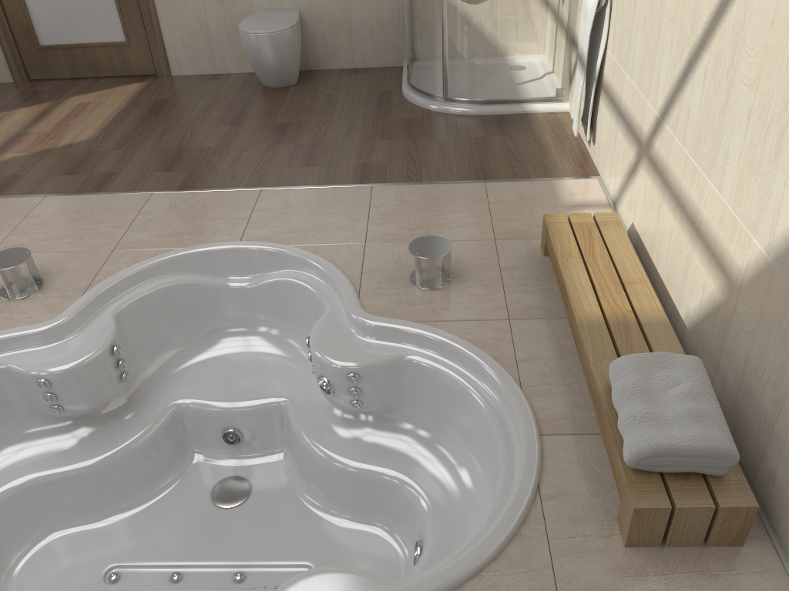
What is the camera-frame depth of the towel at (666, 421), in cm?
160.5
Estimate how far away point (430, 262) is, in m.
2.33
